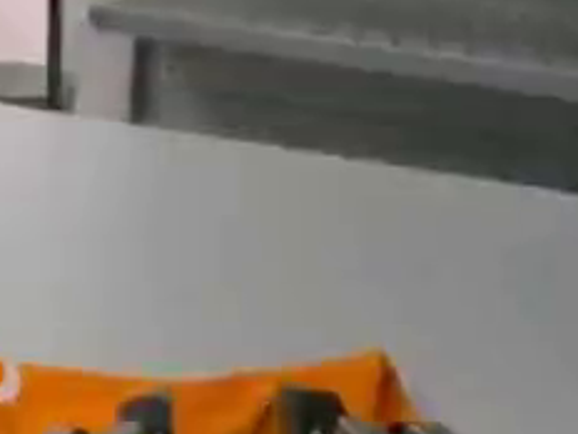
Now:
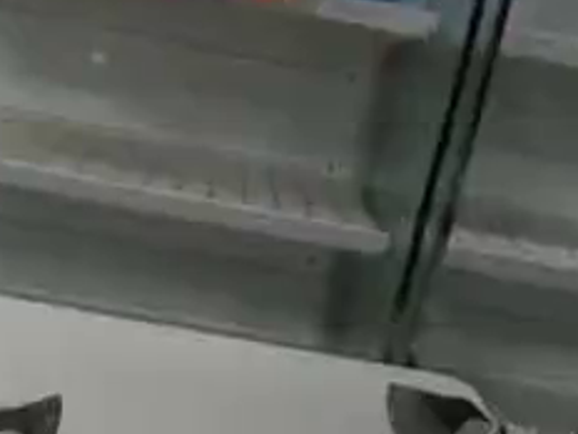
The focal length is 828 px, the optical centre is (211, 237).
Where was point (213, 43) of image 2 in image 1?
out of view
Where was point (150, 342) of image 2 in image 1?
[485, 201]
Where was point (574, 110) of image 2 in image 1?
out of view
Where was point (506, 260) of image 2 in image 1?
out of view
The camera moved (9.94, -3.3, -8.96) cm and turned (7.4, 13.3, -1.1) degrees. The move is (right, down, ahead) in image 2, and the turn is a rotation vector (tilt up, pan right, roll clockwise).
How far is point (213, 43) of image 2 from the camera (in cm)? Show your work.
Match in image 1: out of view, so can't triangulate
Depth ≈ 164.6 cm
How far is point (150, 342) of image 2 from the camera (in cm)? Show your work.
Match in image 1: (485, 201)
Lens distortion: small
With the camera's turn undone = (485, 201) rotated by (-7.4, -13.3, 1.1) degrees = (283, 311)
Parallax in x = 283 − 150 = 133 px
Pixels from centre = 283 − 211 = 72 px
Depth = (focal length × move right − pixels from centre × move ahead) ÷ parallax = (828 × 9.94 − 72 × (-8.96)) ÷ 133 = (8230.32 − (-645.12)) ÷ 133 = 8875.44 ÷ 133 = 66.7 cm
